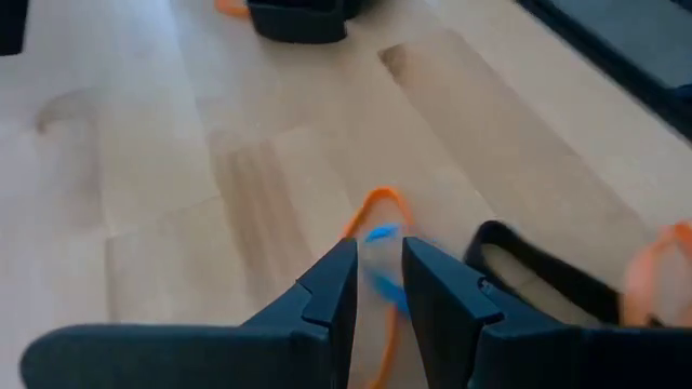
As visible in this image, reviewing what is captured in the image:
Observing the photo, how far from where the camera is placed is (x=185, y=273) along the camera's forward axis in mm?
127

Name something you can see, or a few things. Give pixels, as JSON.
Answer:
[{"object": "orange band", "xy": [376, 203]}, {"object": "black band", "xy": [532, 265]}, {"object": "blue band", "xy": [381, 233]}]

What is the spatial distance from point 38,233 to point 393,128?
152 mm

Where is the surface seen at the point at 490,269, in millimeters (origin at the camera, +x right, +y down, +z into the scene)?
(46, 24, 114)

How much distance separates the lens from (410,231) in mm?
130

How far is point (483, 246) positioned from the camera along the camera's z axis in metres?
0.123

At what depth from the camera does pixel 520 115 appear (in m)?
0.155

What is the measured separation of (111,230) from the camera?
138mm

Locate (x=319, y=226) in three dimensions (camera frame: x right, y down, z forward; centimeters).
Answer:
(-1.1, 1.1, 13.3)

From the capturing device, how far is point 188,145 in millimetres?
158

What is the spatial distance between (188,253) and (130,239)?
2.6 centimetres

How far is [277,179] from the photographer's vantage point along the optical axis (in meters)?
0.145

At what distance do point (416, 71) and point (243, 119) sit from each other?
0.087 meters

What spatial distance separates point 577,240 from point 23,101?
265 mm

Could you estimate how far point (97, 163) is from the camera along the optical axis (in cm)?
15.6

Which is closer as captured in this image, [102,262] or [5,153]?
[102,262]

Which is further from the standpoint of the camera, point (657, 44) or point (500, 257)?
point (657, 44)
